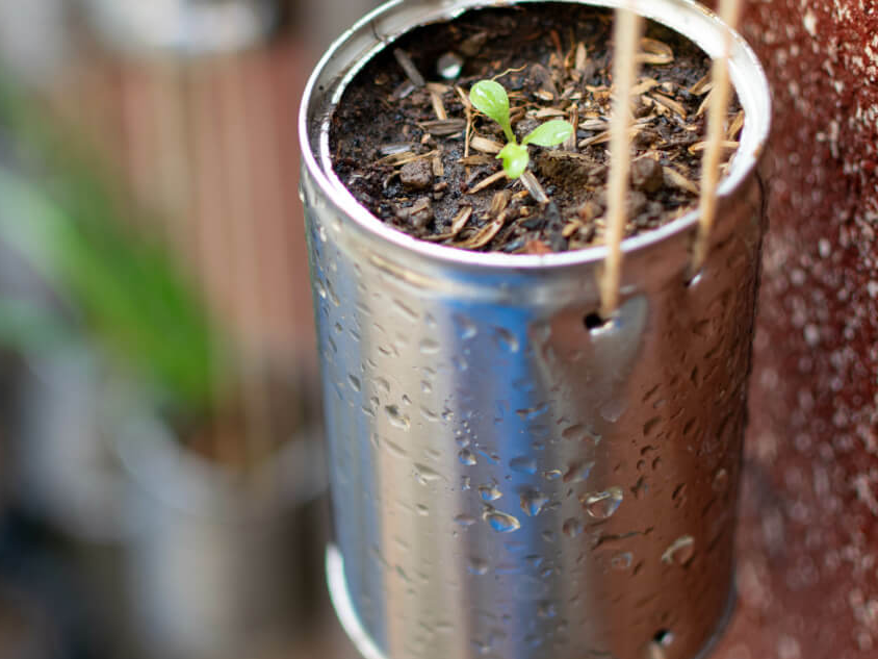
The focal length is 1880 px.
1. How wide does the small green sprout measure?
0.7 inches
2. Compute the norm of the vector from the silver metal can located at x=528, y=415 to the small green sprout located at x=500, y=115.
2.0 inches
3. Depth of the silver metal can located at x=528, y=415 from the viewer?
11.6 inches
